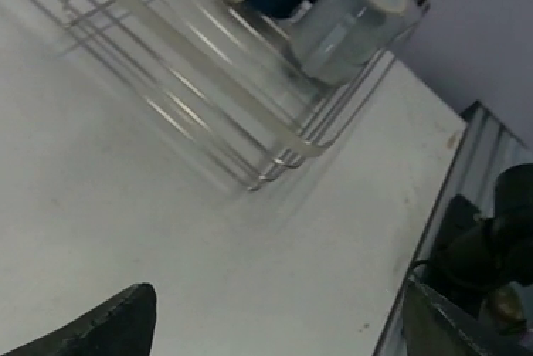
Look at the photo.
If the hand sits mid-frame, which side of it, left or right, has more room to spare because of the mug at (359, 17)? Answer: left
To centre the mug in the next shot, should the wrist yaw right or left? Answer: right
